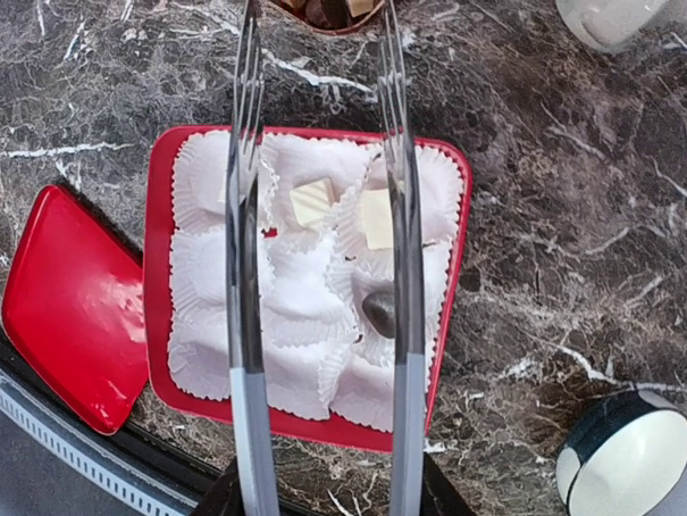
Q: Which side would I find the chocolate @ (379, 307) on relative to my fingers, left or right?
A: right
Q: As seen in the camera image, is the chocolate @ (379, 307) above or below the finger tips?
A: above
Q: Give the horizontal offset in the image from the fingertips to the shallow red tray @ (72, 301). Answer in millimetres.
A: 238mm to the left
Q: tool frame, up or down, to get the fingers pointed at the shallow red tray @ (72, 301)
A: down
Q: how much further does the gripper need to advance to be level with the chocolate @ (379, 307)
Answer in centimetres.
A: 14.7cm
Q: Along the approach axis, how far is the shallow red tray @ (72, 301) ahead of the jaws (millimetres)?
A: 199mm
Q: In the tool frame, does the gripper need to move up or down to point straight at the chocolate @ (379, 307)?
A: down
